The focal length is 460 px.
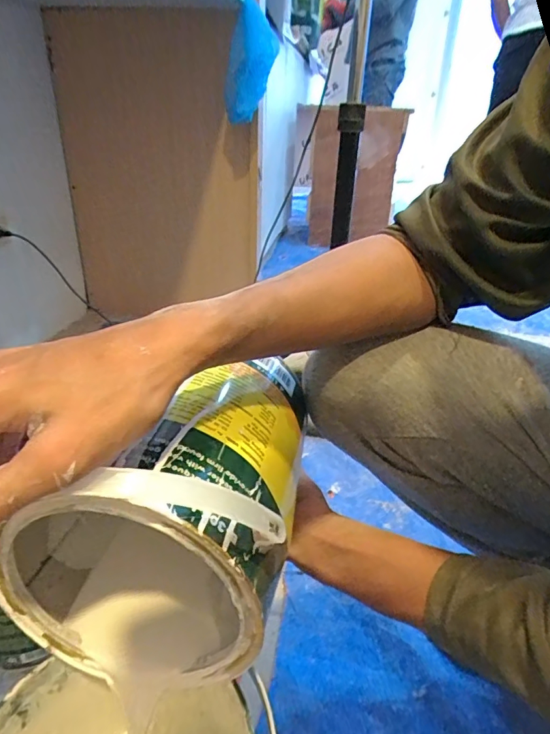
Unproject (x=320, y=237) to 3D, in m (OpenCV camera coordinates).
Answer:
(0.221, -0.634, 2.202)

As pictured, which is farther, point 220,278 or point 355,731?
point 220,278

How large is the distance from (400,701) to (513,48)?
2.312 metres

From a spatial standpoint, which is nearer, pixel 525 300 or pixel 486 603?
pixel 486 603

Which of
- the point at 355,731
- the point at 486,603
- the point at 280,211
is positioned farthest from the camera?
the point at 280,211

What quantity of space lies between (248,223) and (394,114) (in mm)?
1136

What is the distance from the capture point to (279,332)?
0.270 m

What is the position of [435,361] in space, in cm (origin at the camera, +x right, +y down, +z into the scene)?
(12.3, -0.5, 35.0)

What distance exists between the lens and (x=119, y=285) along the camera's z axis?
137.3 centimetres

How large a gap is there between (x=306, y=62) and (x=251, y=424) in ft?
8.772

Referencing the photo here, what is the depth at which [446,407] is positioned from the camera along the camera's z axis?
1.130 ft

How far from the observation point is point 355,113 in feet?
2.601

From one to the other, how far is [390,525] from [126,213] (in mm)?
1053

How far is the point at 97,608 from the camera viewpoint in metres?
0.319

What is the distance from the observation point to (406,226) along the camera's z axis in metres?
0.352

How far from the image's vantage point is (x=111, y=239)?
3.960ft

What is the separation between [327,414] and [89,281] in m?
1.078

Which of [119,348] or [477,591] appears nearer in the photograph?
[119,348]

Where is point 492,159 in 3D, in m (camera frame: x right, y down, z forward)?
(0.144, -0.138, 0.297)

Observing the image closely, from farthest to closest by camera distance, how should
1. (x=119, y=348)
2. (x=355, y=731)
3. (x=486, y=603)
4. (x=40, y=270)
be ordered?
1. (x=40, y=270)
2. (x=355, y=731)
3. (x=486, y=603)
4. (x=119, y=348)

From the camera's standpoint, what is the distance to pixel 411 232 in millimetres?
345

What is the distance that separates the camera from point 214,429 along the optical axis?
28.3cm

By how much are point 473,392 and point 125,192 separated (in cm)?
112.1
